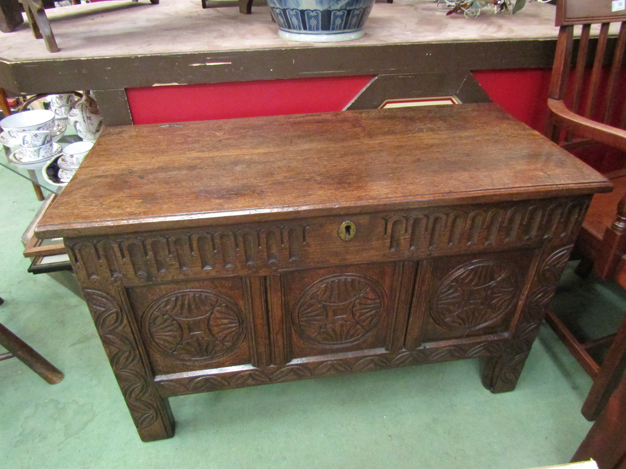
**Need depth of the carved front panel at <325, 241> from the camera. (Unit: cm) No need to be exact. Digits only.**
108

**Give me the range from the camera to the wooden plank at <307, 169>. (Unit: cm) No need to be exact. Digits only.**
113

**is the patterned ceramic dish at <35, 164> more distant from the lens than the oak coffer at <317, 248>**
Yep

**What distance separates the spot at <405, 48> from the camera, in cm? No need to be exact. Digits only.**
137

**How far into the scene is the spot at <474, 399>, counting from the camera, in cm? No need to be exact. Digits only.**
145

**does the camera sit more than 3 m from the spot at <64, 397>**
Nope

